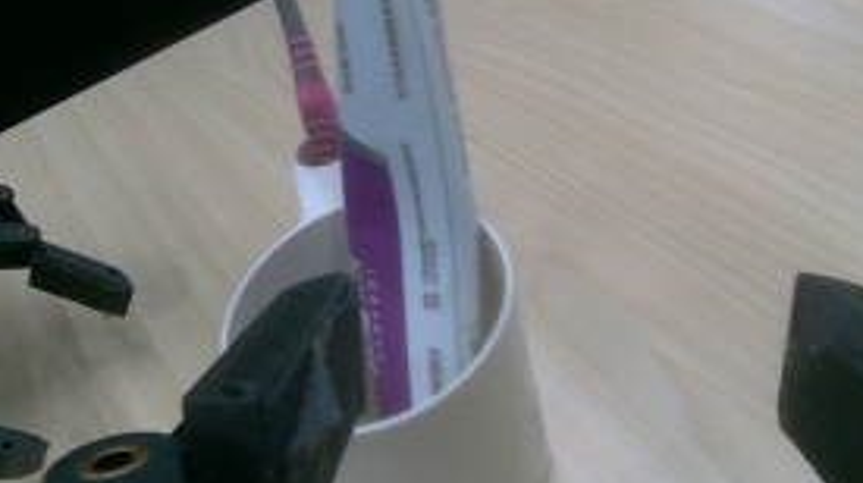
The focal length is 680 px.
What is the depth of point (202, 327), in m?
0.309
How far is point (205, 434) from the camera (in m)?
0.066
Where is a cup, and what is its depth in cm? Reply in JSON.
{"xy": [444, 465], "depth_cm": 17.1}
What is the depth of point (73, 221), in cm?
37.6
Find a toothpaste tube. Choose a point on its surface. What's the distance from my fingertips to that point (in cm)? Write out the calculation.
Where the fingertips would meet: at (564, 309), depth ≈ 11.2 cm
Toothpaste tube: at (412, 221), depth ≈ 17.8 cm
Forward = object depth - fingertip depth = 17.8 - 11.2 = 6.6 cm
Right of the fingertips ≈ -3.4 cm
Down from the fingertips ≈ -1.9 cm
Total distance = sqrt(forward^2 + right^2 + down^2) = sqrt(6.6^2 + (-3.4)^2 + (-1.9)^2) = 7.7 cm
